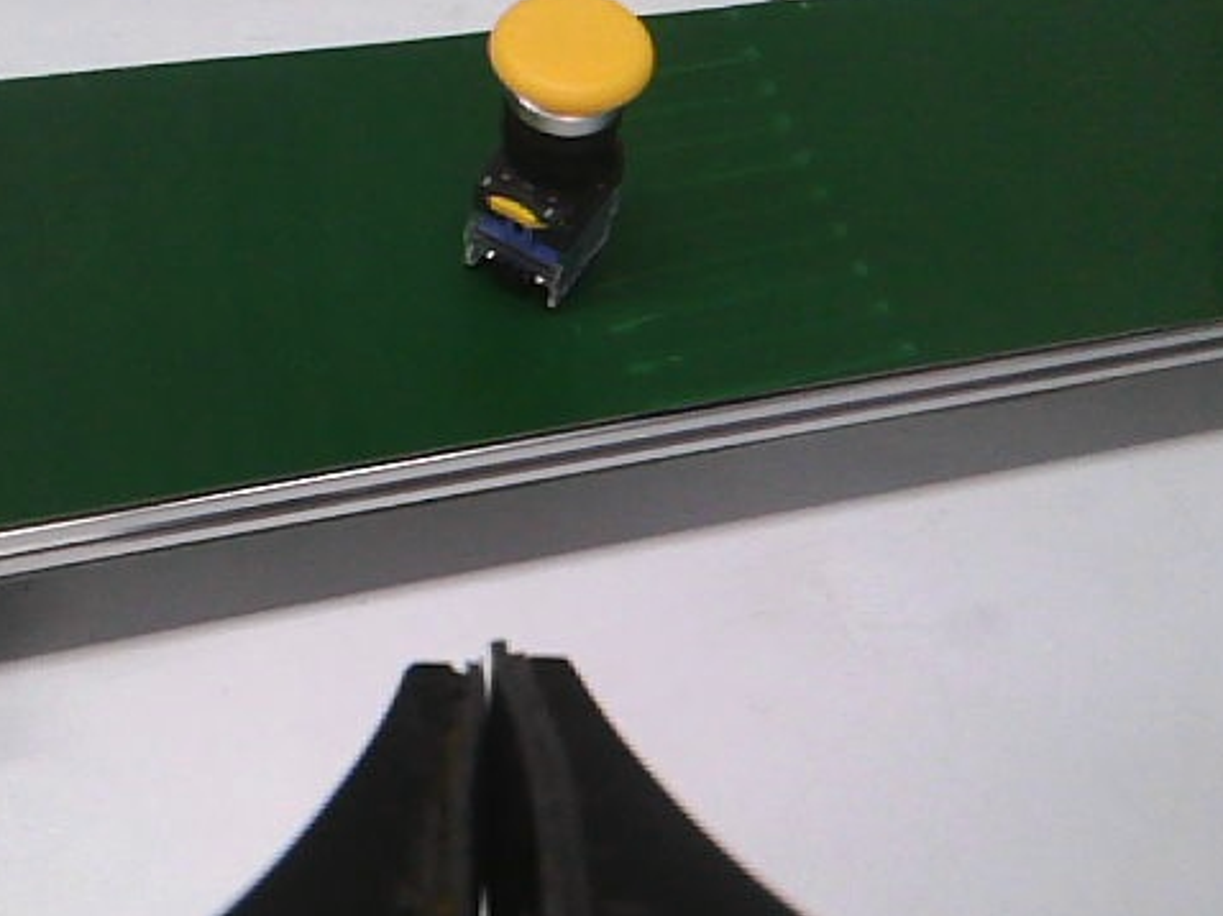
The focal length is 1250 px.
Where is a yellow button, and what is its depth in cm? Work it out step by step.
Location: (571, 52)
Edge pixels: (489, 53), (653, 53)
Size in the image = 653 - 489 = 164 px
True size ≈ 3.8 cm
Depth = focal length * true size / size in the image = 1250 * 3.8 / 164 = 29.0 cm
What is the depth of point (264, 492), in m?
0.31
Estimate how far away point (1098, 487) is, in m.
0.41
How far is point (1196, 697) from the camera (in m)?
0.37
